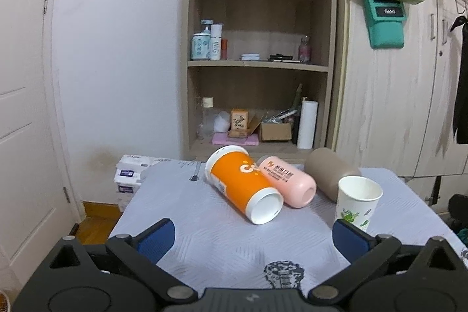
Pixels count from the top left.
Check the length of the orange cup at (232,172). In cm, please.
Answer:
15.2cm or so.
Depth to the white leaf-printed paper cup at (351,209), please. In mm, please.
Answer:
About 314mm.
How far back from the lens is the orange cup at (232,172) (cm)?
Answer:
The depth is 39.5cm.
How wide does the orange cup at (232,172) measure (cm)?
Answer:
6.8cm wide.
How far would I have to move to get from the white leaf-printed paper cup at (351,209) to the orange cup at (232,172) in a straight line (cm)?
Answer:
Roughly 19.2cm in a straight line.
